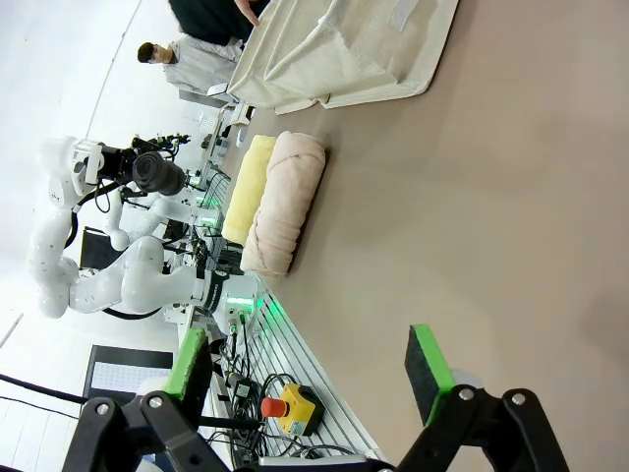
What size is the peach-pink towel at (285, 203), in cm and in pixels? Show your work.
True size ~ 20.9 cm
Edge pixels: (265, 274), (305, 134)
Size in the image = sqrt((305 - 265)**2 + (274 - 134)**2) = 146 px
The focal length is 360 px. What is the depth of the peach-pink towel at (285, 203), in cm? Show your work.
Depth = focal length * true size / size in the image = 360 * 20.9 / 146 = 51.5 cm
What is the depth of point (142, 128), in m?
4.251
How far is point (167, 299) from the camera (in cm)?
92.4
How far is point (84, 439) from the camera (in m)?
0.078
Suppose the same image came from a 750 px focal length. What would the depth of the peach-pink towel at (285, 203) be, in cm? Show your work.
Depth = focal length * true size / size in the image = 750 * 20.9 / 146 = 107.4 cm
